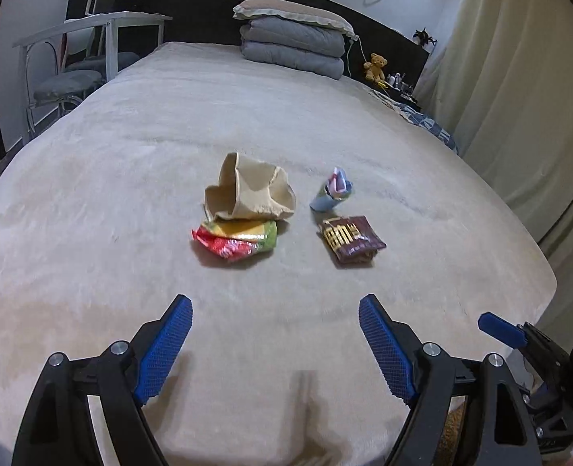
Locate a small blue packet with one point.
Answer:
[331,194]

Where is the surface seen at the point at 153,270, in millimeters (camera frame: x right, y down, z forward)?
(-105, 30, 176)

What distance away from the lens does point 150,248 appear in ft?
0.62

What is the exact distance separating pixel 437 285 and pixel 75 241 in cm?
39.5

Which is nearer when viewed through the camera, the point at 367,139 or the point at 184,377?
the point at 184,377

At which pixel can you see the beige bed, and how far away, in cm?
[115, 206], 20.2 cm

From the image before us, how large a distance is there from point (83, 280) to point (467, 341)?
0.41m

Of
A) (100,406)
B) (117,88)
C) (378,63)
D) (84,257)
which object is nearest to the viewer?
(100,406)

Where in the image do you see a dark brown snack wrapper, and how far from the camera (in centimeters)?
[351,240], 24.1 centimeters

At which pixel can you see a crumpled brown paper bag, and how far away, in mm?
(250, 194), 205 mm

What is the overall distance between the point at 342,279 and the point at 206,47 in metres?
1.61

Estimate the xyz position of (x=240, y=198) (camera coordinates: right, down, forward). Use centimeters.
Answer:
(-3.5, -2.6, 18.6)

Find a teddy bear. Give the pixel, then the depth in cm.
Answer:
(375,65), 159.5 cm

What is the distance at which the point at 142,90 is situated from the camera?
16.62 inches

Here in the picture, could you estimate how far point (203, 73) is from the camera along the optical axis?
62.2cm

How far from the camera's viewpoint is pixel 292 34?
103.3cm

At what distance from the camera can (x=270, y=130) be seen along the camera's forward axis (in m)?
0.39

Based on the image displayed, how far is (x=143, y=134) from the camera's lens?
0.28 meters

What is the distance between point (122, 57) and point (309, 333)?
5.820 feet

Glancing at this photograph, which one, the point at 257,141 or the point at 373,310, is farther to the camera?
the point at 257,141

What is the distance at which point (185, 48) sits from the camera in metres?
1.06

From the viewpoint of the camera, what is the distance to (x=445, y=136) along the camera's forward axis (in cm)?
136.9
